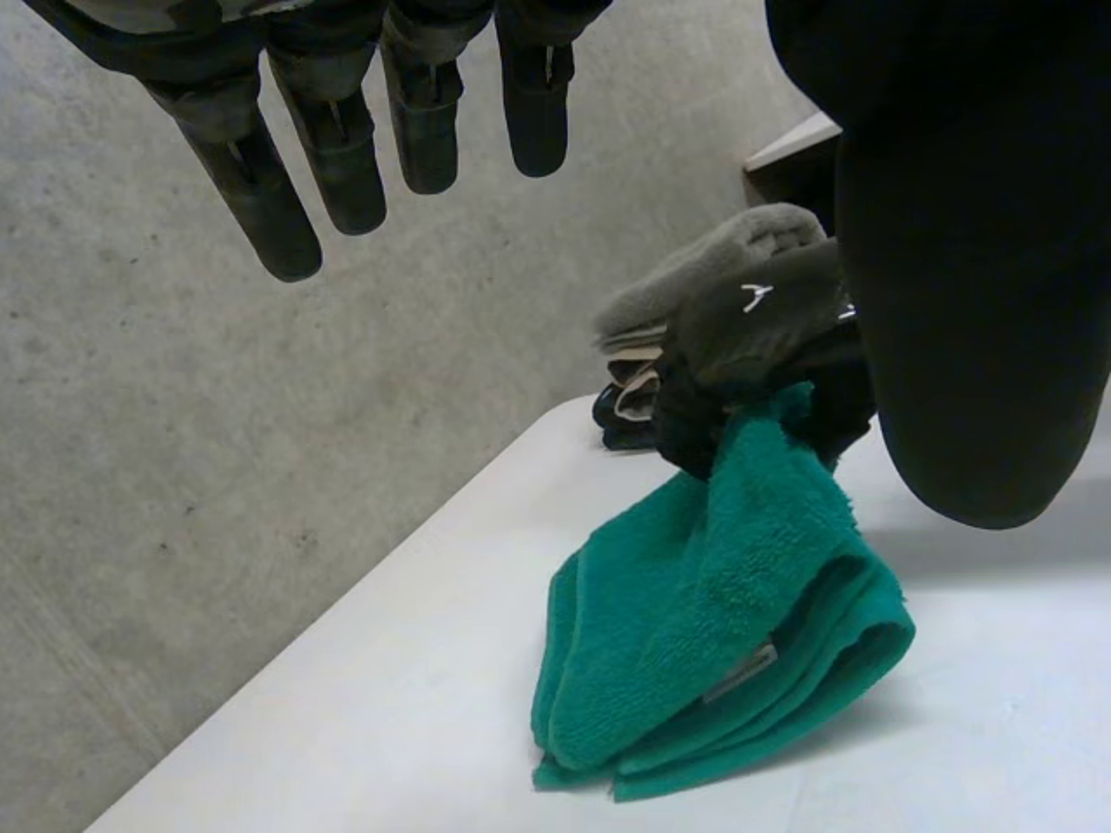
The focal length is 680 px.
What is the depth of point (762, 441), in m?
0.302
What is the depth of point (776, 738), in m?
0.307
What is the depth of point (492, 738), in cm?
41.5
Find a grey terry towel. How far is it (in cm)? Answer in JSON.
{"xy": [761, 233], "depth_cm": 57.9}
